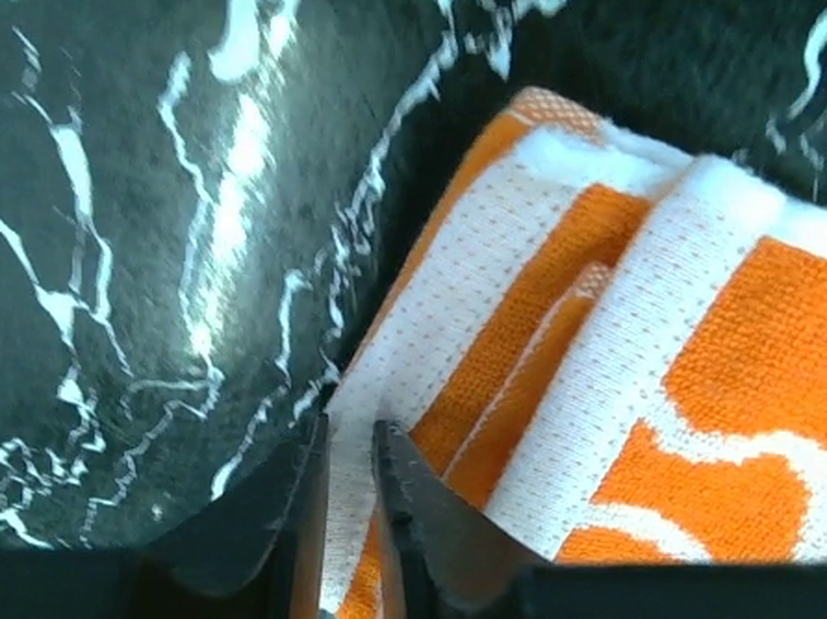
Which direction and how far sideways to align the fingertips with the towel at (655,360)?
Best guess: 5.8 centimetres to the right.
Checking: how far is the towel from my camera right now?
The towel sits about 13.7 centimetres away.
